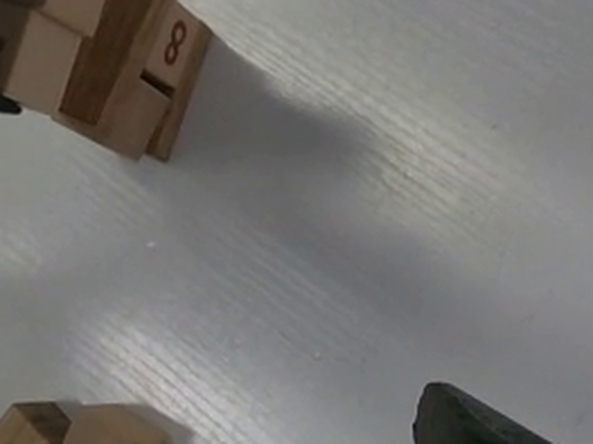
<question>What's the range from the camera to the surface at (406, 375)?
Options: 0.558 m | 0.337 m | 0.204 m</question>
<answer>0.337 m</answer>
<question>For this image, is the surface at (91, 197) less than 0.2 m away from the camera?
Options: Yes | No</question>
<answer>No</answer>
